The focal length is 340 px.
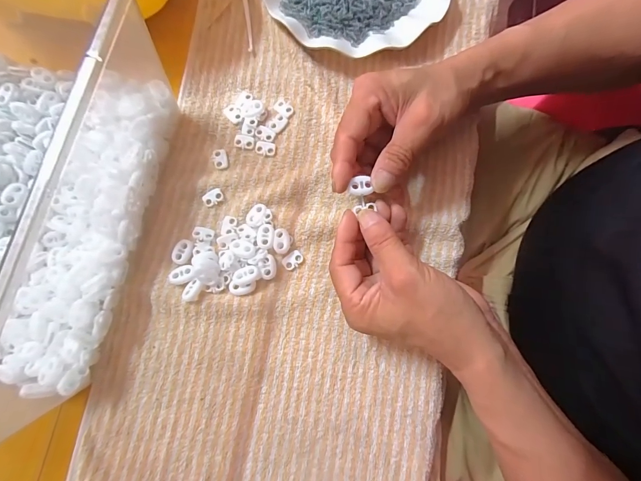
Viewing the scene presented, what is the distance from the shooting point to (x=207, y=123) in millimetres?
326

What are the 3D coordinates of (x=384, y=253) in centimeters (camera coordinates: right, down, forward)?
(4.4, 0.9, 23.8)

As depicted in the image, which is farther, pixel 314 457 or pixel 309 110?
pixel 309 110

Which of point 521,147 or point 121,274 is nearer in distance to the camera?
point 121,274

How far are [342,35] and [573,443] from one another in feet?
1.22

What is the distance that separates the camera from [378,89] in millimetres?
252

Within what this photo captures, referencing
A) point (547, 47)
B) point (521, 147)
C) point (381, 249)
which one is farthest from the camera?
point (521, 147)

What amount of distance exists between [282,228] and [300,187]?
0.04m

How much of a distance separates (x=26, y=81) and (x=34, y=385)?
0.844 ft

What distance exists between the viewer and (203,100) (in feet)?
1.08

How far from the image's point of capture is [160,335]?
0.29 metres

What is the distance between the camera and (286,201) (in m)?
0.31

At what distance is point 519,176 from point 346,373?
290mm

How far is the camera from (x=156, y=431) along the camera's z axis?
28.0cm

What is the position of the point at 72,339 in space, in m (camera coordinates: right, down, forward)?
(-0.185, 0.074, 0.258)

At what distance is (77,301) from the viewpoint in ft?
0.88

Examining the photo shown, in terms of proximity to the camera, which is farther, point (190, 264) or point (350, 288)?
point (190, 264)

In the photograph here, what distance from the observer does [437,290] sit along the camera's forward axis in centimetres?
22.2

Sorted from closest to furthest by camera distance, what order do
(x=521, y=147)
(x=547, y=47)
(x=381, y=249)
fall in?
(x=381, y=249) < (x=547, y=47) < (x=521, y=147)

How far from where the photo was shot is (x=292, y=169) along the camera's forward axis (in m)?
0.32

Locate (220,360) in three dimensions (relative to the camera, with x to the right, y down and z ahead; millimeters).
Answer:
(-84, 101, 290)

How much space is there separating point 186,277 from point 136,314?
0.06m

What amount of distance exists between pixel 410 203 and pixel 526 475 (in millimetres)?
212
